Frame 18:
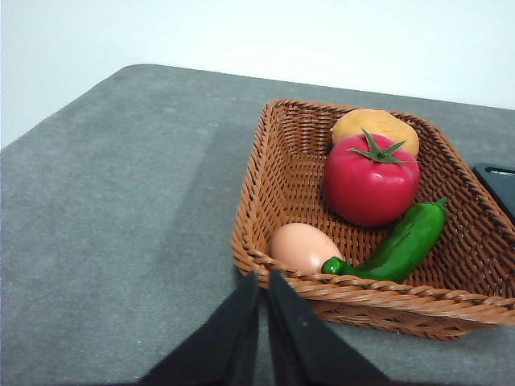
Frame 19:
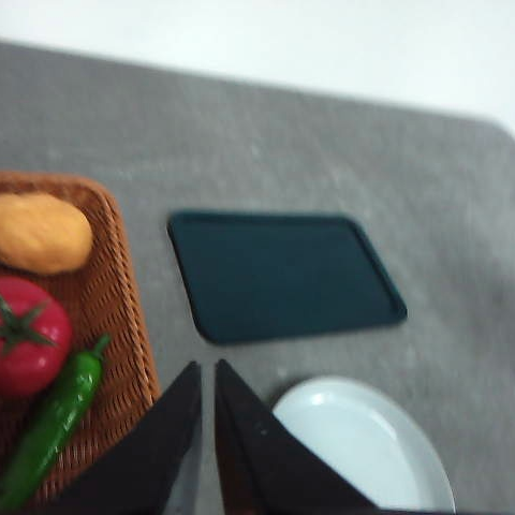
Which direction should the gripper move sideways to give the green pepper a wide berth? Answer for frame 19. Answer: right
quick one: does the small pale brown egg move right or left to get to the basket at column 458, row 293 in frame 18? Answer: right
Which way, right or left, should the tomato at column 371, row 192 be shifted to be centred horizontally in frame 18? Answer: left
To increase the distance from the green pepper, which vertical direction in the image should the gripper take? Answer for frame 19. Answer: up
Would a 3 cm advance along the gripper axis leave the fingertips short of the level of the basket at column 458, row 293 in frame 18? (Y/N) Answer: Y
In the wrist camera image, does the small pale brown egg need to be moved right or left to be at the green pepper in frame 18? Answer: right
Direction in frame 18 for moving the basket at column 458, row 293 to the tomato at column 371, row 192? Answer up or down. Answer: up
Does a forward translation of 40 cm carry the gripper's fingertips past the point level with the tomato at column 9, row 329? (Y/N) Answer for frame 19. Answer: Y
